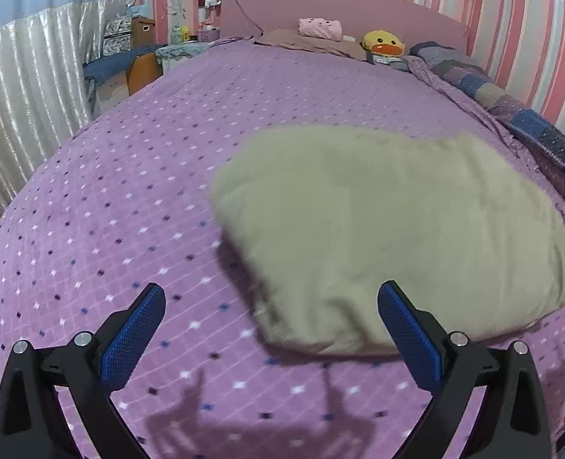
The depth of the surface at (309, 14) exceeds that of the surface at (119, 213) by 1022 mm.
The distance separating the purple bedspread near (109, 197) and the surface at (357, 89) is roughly 911 mm.
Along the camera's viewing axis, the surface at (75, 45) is 812 mm out.
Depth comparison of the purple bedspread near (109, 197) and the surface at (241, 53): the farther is the surface at (241, 53).
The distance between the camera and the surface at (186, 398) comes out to 189 mm.
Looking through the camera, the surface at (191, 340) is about 228 mm away.
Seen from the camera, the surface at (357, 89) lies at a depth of 867 mm.
